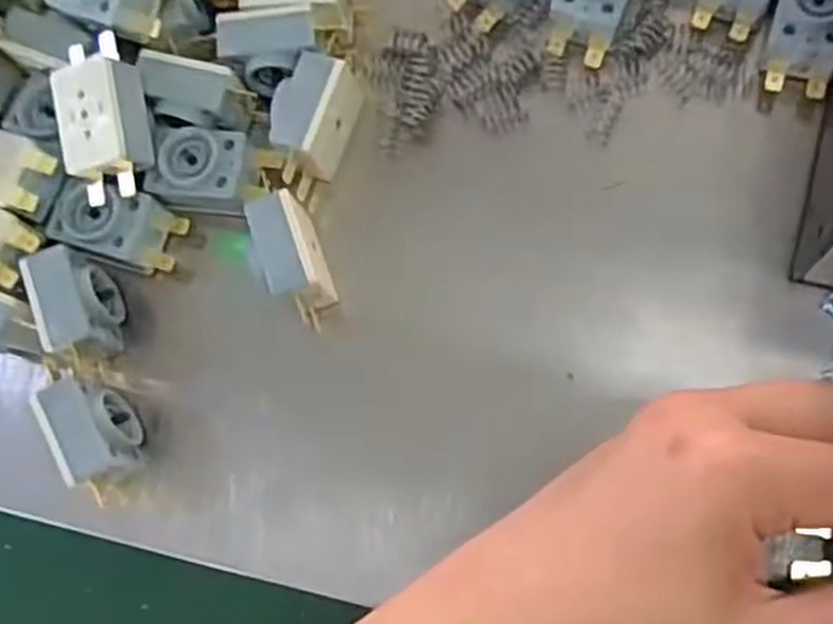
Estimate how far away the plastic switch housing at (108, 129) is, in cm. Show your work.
Opposite edges: (81, 45), (122, 198)
Actual span ≈ 5.8 cm
Span in pixels = sqrt((122 - 81)^2 + (198 - 45)^2) = 158 px
Focal length ≈ 810 px
Distance = focal length * actual span / span in pixels = 810 * 5.8 / 158 = 29.7 cm
